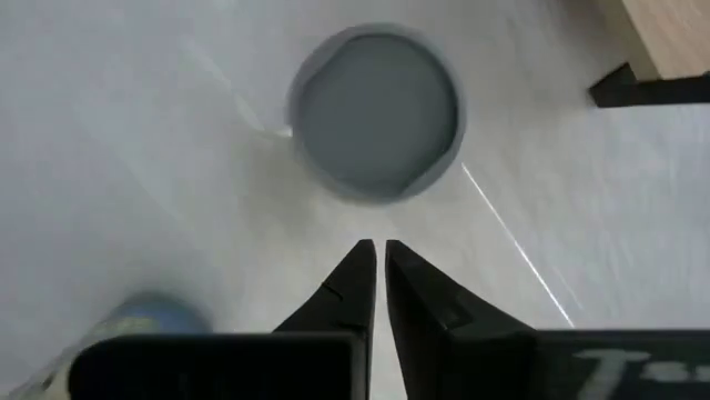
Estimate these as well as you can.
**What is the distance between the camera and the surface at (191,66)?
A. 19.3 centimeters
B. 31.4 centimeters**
A

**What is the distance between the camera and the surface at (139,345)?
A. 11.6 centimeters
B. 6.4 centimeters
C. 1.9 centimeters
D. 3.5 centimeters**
D

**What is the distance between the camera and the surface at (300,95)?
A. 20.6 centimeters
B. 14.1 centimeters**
B

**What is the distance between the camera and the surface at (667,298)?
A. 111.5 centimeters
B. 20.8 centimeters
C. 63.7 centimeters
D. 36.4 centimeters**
B

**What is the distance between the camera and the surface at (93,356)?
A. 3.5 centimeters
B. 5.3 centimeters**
A

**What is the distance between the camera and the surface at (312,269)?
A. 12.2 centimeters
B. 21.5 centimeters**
B

